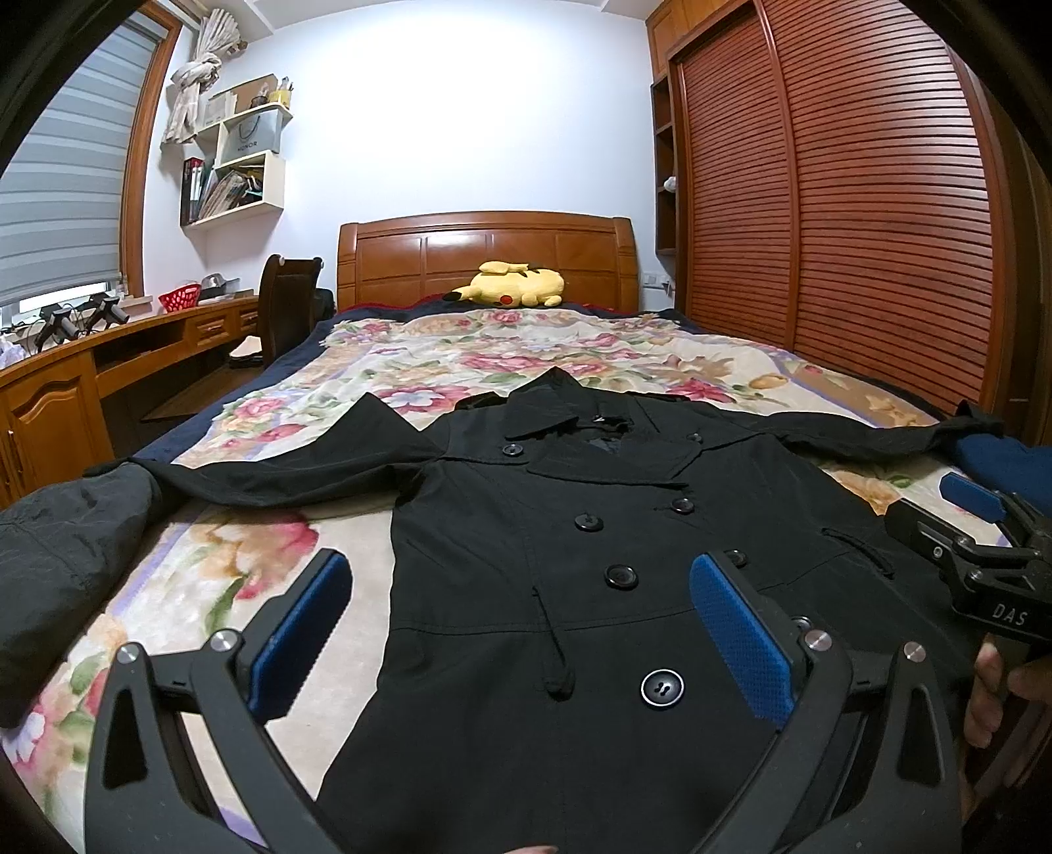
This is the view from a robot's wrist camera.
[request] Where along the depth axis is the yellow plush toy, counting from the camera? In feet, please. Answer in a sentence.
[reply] The distance between the lens and the yellow plush toy is 5.3 feet.
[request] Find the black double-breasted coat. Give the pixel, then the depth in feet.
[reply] (592, 524), 1.1 feet
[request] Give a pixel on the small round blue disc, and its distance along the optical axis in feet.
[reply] This image doesn't seem to have a small round blue disc in it.
